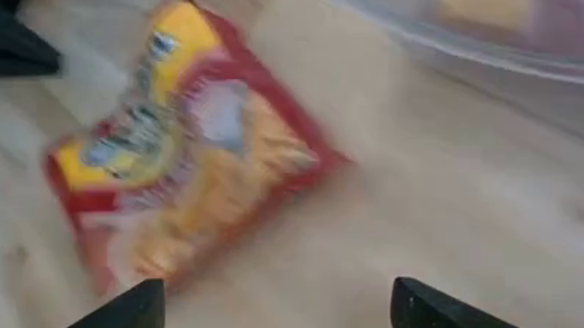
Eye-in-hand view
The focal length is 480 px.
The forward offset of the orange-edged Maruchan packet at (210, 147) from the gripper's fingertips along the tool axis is 106 mm.
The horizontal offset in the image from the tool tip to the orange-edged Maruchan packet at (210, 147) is 26 mm left.
